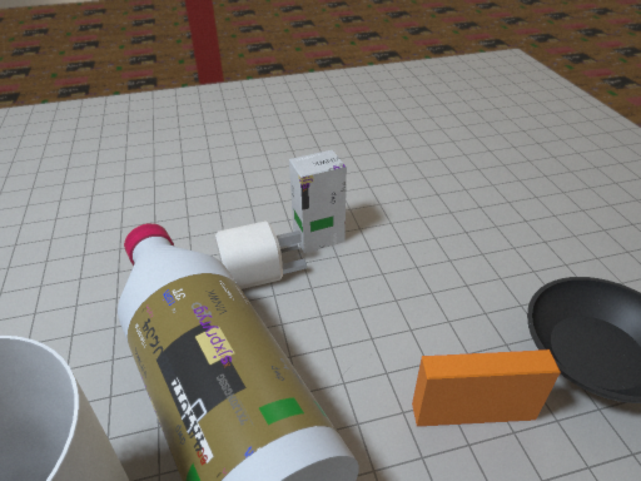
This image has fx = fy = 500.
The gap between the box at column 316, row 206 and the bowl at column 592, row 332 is 14.0 cm.
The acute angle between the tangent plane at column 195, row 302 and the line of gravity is 86 deg.
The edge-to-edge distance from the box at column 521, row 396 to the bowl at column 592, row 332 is 1.3 cm.
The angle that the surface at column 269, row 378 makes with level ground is 26 deg.
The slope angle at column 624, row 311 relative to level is 44 deg.
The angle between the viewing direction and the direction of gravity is 49 deg.
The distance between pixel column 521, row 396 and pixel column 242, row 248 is 18.9 cm.
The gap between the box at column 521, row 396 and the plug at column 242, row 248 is 12.2 cm.
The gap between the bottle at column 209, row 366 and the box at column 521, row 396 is 5.0 cm.
